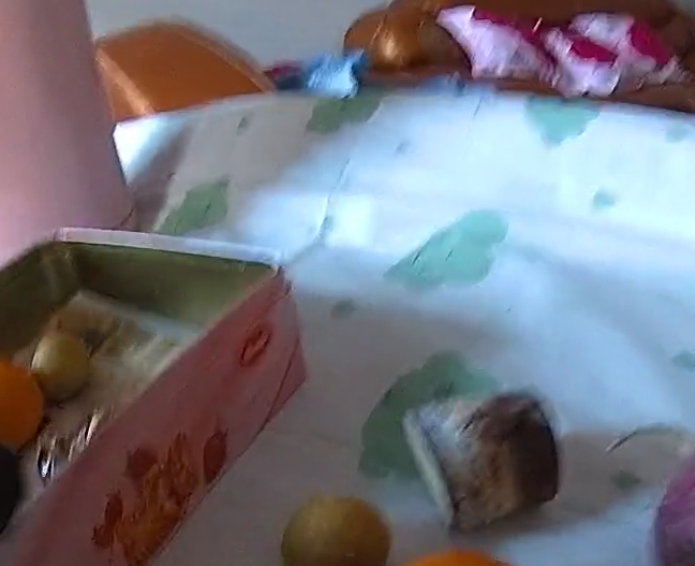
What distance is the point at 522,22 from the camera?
260.3cm

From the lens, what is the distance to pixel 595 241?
31.3cm

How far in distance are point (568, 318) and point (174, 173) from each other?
0.963 feet

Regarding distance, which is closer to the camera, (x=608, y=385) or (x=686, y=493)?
(x=686, y=493)

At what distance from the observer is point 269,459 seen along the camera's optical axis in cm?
21.8

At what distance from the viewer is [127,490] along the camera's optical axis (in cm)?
17.4

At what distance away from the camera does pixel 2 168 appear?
34.0 cm

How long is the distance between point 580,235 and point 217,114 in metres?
0.270

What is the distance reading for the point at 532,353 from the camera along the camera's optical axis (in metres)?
0.252

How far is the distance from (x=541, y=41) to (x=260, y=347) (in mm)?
2528

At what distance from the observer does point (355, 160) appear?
38.6 centimetres

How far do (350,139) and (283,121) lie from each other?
5.5cm

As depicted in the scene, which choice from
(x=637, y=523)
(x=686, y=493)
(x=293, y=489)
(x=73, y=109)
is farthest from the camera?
(x=73, y=109)

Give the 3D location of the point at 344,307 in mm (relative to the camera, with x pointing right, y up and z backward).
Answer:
(-1, -11, -301)

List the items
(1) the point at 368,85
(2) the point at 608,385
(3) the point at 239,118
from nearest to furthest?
1. (2) the point at 608,385
2. (3) the point at 239,118
3. (1) the point at 368,85

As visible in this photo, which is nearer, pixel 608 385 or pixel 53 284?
pixel 608 385

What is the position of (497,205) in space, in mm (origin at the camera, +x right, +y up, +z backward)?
(78, 42, -343)

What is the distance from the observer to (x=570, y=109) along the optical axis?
1.156 ft

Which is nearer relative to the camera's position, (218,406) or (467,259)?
(218,406)

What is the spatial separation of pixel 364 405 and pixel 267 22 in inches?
101.21

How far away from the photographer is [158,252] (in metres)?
0.283

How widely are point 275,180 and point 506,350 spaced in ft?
0.665

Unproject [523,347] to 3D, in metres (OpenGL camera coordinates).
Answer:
(0.070, -0.025, -0.256)
